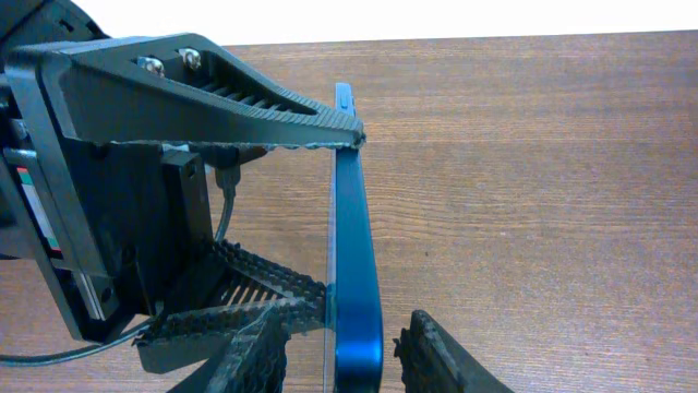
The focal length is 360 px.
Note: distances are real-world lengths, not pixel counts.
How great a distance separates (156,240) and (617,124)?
44.5 cm

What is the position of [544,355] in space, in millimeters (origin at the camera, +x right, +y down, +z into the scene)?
(170, 137, 300)

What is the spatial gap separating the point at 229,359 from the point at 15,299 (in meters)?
0.438

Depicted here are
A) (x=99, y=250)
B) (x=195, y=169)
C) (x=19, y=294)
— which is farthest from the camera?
(x=19, y=294)

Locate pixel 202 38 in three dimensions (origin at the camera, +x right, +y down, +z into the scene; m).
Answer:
(-0.050, -0.055, 0.123)

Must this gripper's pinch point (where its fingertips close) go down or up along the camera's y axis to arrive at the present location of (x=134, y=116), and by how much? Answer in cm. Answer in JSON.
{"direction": "up", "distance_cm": 5.5}

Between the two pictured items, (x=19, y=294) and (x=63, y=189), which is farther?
(x=19, y=294)

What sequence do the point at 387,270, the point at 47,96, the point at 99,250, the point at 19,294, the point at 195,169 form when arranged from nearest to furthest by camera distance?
the point at 47,96 → the point at 99,250 → the point at 195,169 → the point at 387,270 → the point at 19,294

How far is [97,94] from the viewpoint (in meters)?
0.086

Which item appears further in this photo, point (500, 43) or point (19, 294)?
point (500, 43)

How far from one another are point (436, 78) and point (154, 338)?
0.388 meters

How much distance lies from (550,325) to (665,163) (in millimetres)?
212

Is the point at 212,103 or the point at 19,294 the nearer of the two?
the point at 212,103

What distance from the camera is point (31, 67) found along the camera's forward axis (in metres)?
0.082

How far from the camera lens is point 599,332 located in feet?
0.993

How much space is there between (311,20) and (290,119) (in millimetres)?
371

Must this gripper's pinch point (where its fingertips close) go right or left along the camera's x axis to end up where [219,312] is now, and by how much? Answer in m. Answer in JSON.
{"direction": "left", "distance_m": 0.052}

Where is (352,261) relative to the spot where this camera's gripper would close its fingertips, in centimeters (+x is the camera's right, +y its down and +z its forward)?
(0.2, -2.1, -2.0)

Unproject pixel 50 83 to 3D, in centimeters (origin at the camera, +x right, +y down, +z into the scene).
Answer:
(-7.0, -2.6, 8.3)

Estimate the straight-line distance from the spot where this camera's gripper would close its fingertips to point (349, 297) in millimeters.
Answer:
31

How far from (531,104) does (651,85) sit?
0.134 metres

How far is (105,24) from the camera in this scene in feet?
1.438

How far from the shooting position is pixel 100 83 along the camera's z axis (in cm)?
8.5

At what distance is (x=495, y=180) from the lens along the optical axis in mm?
363

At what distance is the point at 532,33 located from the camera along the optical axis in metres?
0.429

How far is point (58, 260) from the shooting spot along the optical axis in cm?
11.7

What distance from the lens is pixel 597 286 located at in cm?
31.7
